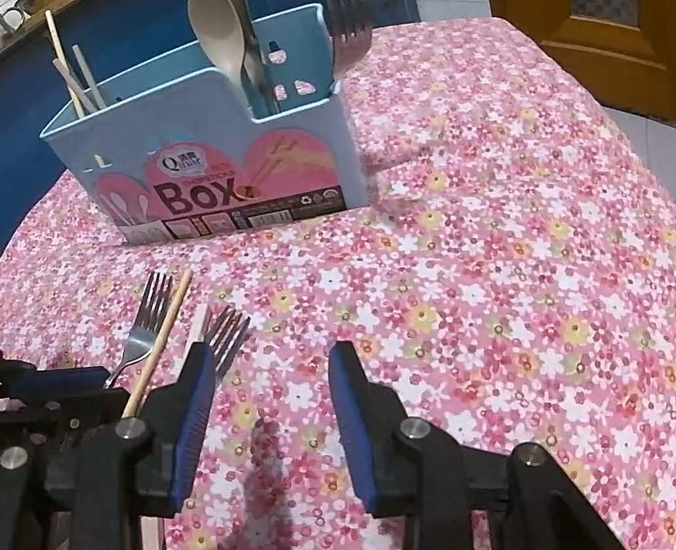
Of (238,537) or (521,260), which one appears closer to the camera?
(238,537)

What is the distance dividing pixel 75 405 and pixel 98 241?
195 mm

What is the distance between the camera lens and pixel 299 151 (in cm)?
20.9

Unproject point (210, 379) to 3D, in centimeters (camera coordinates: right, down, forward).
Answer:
(-3.6, 3.1, 11.0)

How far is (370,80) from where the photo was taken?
0.34 meters

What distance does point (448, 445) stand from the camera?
77 mm

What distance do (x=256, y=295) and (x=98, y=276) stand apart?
0.14m

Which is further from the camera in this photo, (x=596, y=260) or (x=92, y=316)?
(x=92, y=316)

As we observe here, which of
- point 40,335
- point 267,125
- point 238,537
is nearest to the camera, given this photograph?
point 238,537

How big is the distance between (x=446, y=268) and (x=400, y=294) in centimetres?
2.7

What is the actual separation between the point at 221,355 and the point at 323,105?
13.5cm

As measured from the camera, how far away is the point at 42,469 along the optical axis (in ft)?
0.20

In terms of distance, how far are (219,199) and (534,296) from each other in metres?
0.18

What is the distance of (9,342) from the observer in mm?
232

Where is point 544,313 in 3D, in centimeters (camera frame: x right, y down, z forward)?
(9.2, 1.8, 16.1)

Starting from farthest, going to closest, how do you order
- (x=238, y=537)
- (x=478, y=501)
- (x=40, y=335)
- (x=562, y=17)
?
(x=562, y=17)
(x=40, y=335)
(x=238, y=537)
(x=478, y=501)

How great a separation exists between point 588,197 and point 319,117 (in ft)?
0.52

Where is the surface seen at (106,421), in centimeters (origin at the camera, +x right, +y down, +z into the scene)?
(-11.4, 7.7, 17.1)

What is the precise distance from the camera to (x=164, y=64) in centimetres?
21.9

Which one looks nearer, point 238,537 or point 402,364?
point 238,537

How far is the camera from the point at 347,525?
12.8cm

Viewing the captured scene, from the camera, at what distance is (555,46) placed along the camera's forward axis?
1094 millimetres

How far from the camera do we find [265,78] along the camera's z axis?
0.22 m
